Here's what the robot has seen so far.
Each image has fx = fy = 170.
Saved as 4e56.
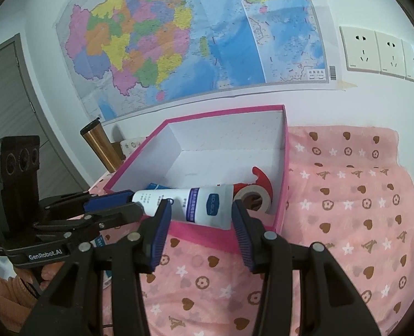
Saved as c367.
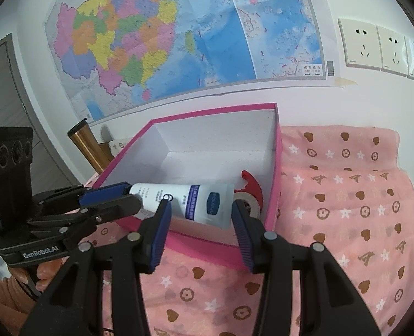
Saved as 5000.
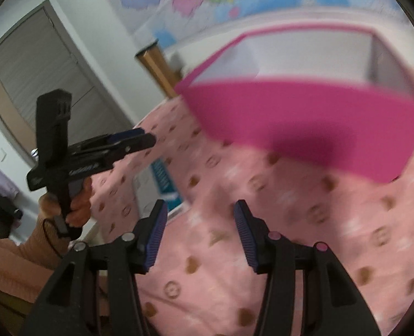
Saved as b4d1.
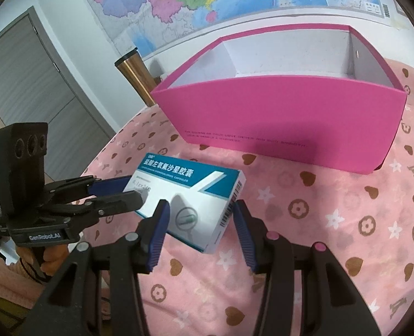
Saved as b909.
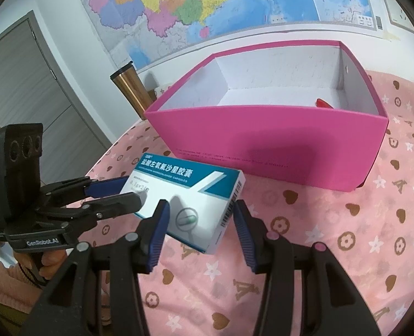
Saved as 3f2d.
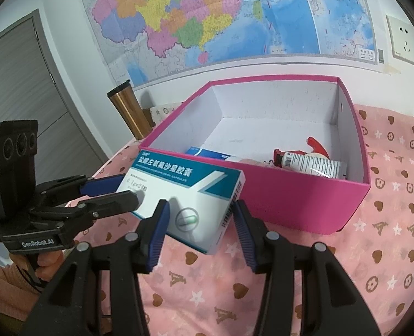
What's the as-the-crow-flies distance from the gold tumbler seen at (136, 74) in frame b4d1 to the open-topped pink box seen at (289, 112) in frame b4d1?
46.7 cm
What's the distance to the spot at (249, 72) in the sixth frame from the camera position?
33.3 cm
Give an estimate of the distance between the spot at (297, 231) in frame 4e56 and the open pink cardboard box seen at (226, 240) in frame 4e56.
11.1 cm
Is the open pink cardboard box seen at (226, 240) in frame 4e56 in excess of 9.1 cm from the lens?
Yes
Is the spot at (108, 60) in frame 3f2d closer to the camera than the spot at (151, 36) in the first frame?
No
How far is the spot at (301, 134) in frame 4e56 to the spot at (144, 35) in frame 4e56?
43.4 cm
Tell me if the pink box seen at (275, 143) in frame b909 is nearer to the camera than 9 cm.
No
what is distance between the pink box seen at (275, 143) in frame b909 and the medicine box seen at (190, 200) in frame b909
9.6 cm
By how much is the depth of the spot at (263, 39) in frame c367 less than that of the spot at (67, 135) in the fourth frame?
79.0 cm
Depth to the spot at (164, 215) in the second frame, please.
9.8 cm
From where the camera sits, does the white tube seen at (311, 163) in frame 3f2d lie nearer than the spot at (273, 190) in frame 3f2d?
No
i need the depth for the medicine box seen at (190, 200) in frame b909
12.6 cm
